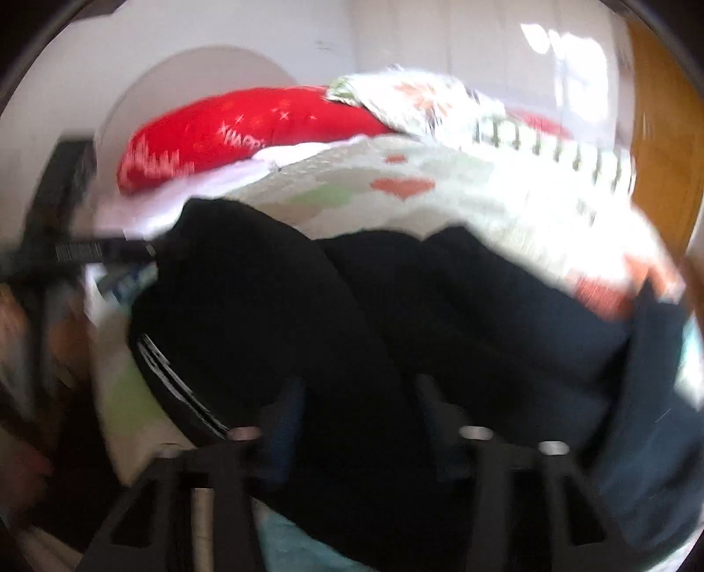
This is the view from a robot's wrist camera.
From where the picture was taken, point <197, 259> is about 20 centimetres away.
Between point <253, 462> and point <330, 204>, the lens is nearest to point <253, 462>.
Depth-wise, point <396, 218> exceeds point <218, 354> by 12 centimetres.
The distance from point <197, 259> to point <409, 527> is 23 centimetres.
